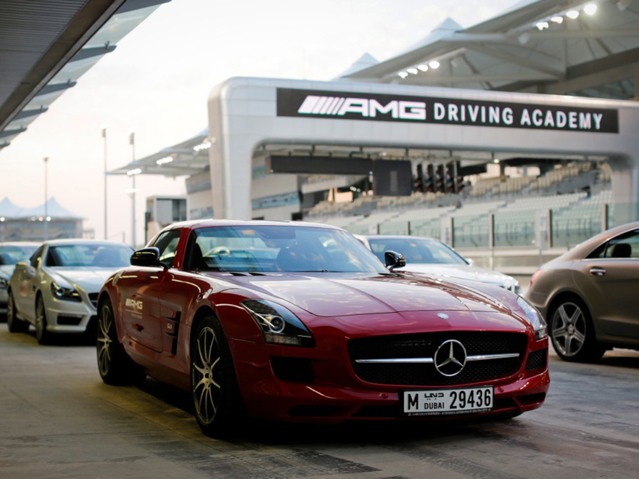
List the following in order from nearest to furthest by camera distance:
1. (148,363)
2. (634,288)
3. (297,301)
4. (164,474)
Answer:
(164,474)
(297,301)
(148,363)
(634,288)

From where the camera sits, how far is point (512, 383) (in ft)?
17.9

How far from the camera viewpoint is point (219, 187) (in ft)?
93.7

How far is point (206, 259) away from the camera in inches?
268

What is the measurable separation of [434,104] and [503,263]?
7.32 metres

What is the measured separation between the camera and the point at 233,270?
21.5 feet

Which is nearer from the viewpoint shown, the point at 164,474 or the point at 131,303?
the point at 164,474

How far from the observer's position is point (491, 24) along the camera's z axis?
36562mm

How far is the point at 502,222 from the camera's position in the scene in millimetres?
34281

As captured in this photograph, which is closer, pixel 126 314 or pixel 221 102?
pixel 126 314

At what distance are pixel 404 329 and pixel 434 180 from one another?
33650 mm

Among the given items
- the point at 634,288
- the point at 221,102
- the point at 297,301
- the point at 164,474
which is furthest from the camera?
the point at 221,102

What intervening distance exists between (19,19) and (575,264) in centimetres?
735

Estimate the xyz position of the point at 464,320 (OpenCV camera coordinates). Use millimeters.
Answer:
(855, 476, 5402)

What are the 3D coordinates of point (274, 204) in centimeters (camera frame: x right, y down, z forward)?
(-344, -264, 6975)

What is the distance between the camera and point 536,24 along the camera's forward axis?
112 feet

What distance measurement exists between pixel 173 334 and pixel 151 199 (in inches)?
2775

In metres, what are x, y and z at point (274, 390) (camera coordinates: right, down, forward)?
(-0.25, 0.84, 5.10)

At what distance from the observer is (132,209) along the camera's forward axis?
60812 mm

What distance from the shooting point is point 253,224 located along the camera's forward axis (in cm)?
716

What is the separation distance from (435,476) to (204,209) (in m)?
68.0

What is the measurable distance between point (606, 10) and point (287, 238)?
3998 centimetres
